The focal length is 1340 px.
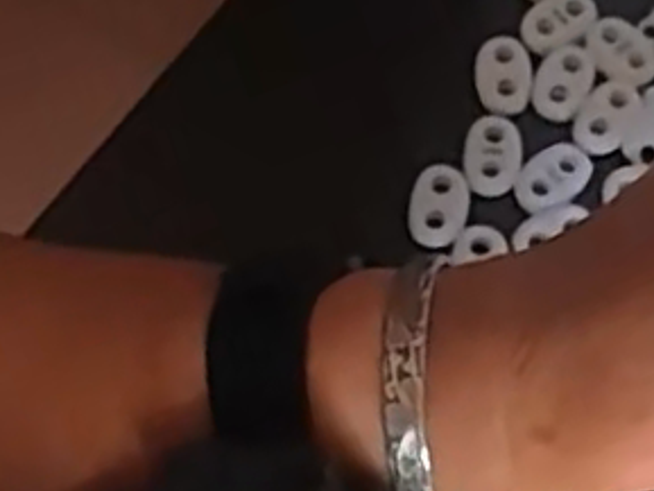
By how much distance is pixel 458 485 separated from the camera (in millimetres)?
257

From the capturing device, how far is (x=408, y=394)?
0.25 metres

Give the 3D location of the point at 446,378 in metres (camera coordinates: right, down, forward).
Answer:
(0.023, 0.025, 0.253)

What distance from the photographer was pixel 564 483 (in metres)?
0.25

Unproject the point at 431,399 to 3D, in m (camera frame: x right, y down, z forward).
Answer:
(0.020, 0.029, 0.254)

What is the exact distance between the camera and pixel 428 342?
25.6cm

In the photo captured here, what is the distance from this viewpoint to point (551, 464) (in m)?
0.24

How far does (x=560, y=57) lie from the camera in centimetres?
36.7

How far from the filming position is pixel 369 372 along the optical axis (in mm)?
256

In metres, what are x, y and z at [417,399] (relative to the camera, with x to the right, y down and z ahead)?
(0.017, 0.029, 0.254)

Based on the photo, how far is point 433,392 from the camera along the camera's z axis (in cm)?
25.4

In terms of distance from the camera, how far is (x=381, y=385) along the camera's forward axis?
255 mm

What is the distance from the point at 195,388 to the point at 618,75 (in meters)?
0.16
